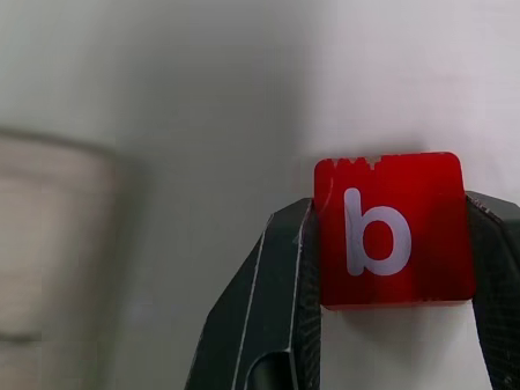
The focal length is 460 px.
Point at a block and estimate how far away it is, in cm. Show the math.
Position in the image: (395, 241)
Opposite edges: (389, 155), (398, 304)
Apparent span = √((398 − 389)² + (304 − 155)²) = 149 px
Actual span ≈ 3.1 cm
Distance from the camera = focal length × actual span ÷ apparent span = 460 × 3.1 ÷ 149 = 9.6 cm
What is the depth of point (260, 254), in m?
0.07
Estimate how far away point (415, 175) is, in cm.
9.6
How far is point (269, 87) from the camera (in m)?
0.13
